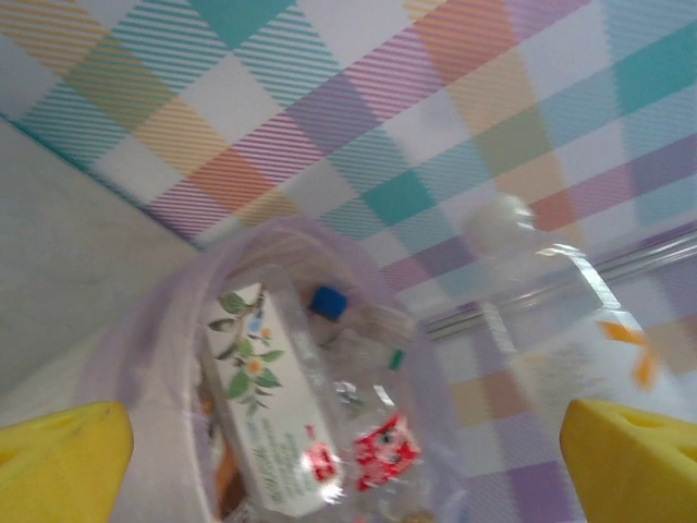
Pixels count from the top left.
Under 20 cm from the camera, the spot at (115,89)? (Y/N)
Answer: N.
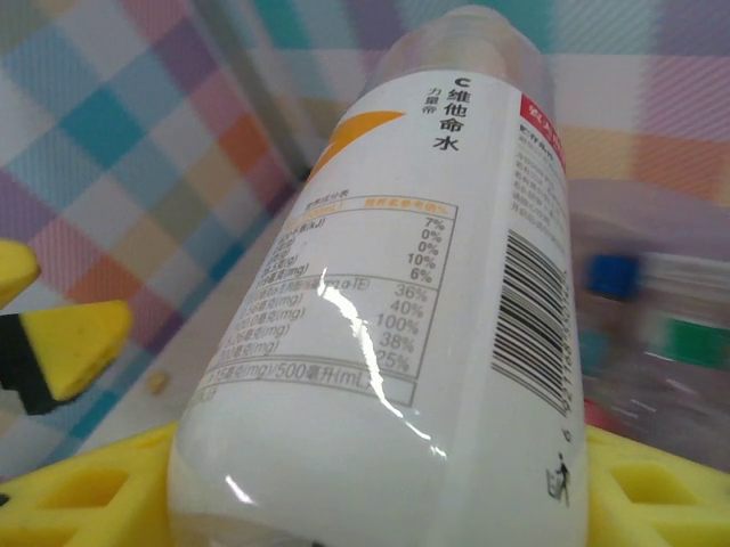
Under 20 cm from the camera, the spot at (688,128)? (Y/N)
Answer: N.
